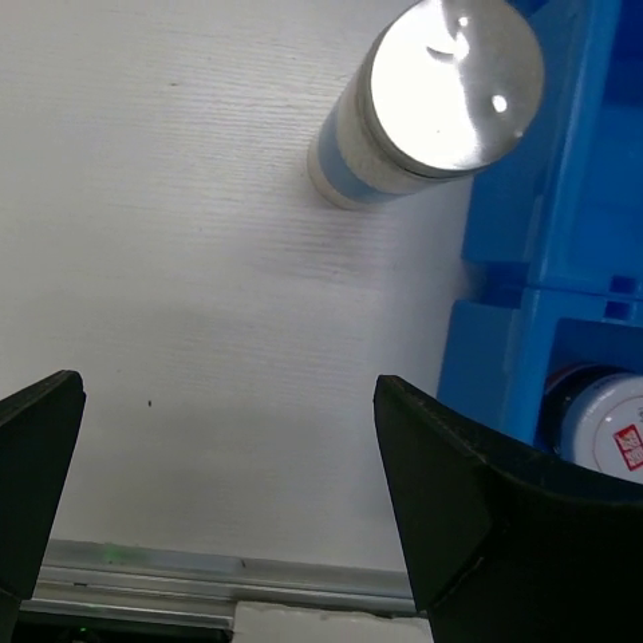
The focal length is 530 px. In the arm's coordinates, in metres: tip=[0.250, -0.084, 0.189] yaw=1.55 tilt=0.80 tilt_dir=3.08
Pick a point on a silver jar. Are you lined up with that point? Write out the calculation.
Silver jar: at (440, 99)
Where the gripper would land if lowered vertically: (224, 327)
Error right in the picture ~ 0.069 m
Error up in the picture ~ 0.087 m
Picture right, in the arm's axes = (cos(yaw), sin(yaw)) = (cos(1.55), sin(1.55)) = (0.021, 1.000)
Picture up, in the arm's axes = (-sin(yaw), cos(yaw)) = (-1.000, 0.021)
Move = error right * picture right + error up * picture up = 0.069 * (0.021, 1.000) + 0.087 * (-1.000, 0.021) = (-0.086, 0.071) m
New position = tip + move = (0.250, -0.084) + (-0.086, 0.071) = (0.164, -0.013) m
Distance to move = sqrt((-0.086)**2 + 0.071**2) = 0.112 m
Lined up (within 0.02 m)? 0.112 >= 0.02, so no
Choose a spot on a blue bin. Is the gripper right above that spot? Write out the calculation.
Blue bin: at (604, 153)
Where the gripper would land if lowered vertically: (224, 327)
Error right in the picture ~ 0.229 m
Error up in the picture ~ 0.106 m
Picture right, in the arm's axes = (cos(yaw), sin(yaw)) = (cos(1.55), sin(1.55)) = (0.021, 1.000)
Picture up, in the arm's axes = (-sin(yaw), cos(yaw)) = (-1.000, 0.021)
Move = error right * picture right + error up * picture up = 0.229 * (0.021, 1.000) + 0.106 * (-1.000, 0.021) = (-0.101, 0.231) m
New position = tip + move = (0.250, -0.084) + (-0.101, 0.231) = (0.149, 0.147) m
Distance to move = sqrt((-0.101)**2 + 0.231**2) = 0.252 m
Lined up (within 0.02 m)? 0.252 >= 0.02, so no
